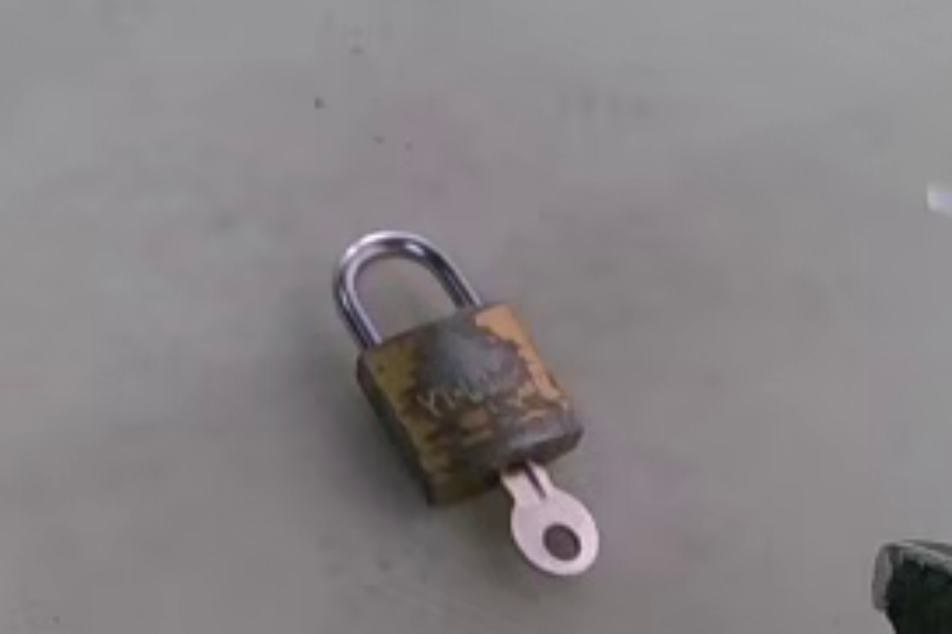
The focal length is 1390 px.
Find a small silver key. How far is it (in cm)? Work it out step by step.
Position in the image: (544, 520)
Edges: (542, 466), (562, 576)
Apparent span = √((562 - 542)² + (576 - 466)²) = 112 px
Physical span ≈ 1.6 cm
Depth = focal length · physical span / apparent span = 1390 · 1.6 / 112 = 19.9 cm
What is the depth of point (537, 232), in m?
0.216
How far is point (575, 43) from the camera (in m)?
0.236
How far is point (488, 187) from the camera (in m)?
0.220
